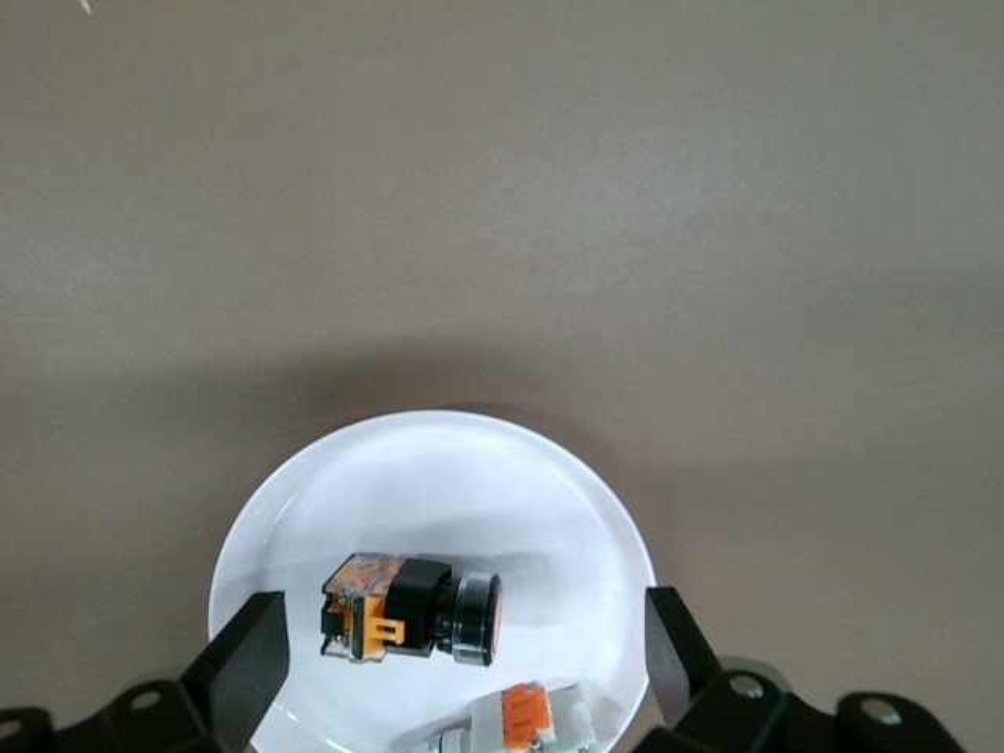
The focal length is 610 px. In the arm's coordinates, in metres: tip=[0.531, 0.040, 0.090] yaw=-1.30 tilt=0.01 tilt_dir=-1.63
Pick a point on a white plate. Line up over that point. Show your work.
White plate: at (468, 490)
Spot straight below the gripper: (476, 493)
Gap right in the image ≈ -0.003 m
Gap up in the image ≈ 0.002 m
Image right, in the arm's axes = (cos(yaw), sin(yaw)) = (cos(-1.30), sin(-1.30)) = (0.267, -0.964)
Image up, in the arm's axes = (-sin(yaw), cos(yaw)) = (0.964, 0.267)
Move = gap right · image right + gap up · image up = -0.003 · (0.267, -0.964) + 0.002 · (0.964, 0.267) = (0.001, 0.003) m
Target = tip + move = (0.531, 0.040) + (0.001, 0.003) = (0.532, 0.043) m
Length of the move = √(0.001² + 0.003²) = 0.003 m
Lined up to begin with (within 0.02 m)? 0.003 < 0.02, so yes
